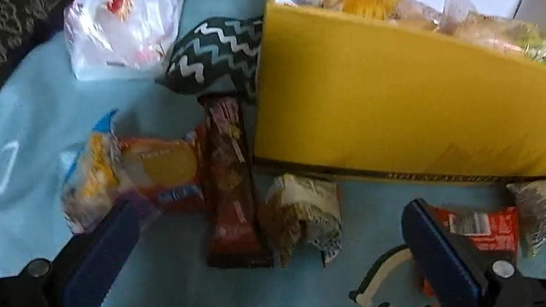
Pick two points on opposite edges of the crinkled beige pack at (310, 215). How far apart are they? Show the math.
True size ~ 4.4 cm
Opposite edges: (259, 223), (340, 211)
Size in pixels = sqrt((340 - 259)**2 + (223 - 211)**2) = 82 px
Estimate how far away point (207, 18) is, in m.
0.307
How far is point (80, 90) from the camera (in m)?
0.239
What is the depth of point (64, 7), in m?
0.241
